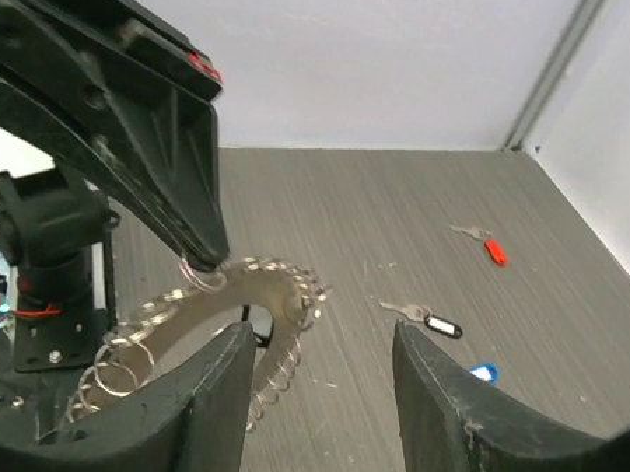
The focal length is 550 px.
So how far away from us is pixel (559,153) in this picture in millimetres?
The camera is 942 millimetres from pixel (559,153).

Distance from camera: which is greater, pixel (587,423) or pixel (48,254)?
I think pixel (587,423).

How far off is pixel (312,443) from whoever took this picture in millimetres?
Its depth is about 503 millimetres.

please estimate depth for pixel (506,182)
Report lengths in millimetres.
It's roughly 894 millimetres from the lens.

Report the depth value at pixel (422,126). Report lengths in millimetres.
I'd say 956 millimetres.

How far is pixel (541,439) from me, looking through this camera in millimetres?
Depth: 68 millimetres.

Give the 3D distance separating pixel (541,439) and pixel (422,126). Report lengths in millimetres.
The distance is about 926 millimetres.

